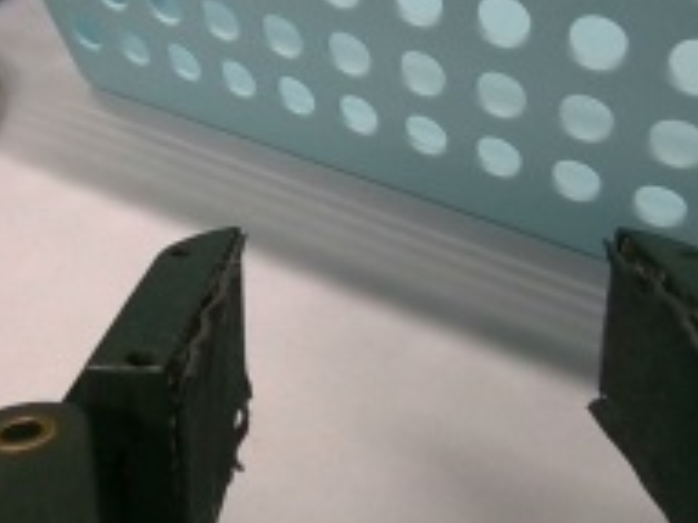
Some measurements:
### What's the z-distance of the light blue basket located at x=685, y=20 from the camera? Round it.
Approximately 11 centimetres.

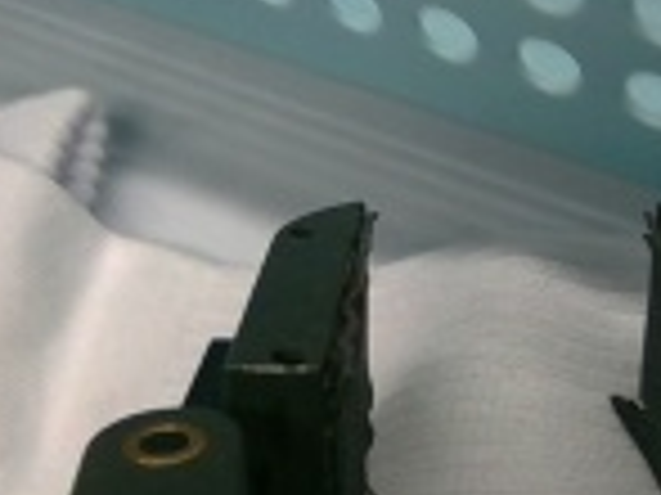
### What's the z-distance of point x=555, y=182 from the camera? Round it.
Approximately 14 centimetres.

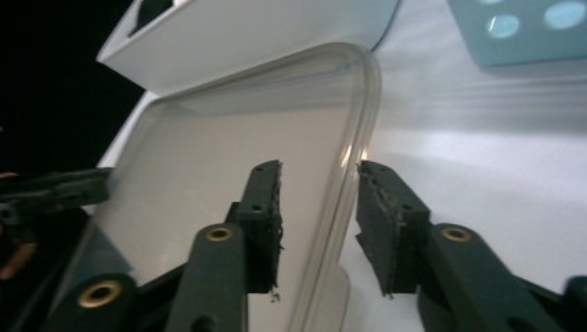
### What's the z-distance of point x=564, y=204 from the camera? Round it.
Approximately 8 centimetres.

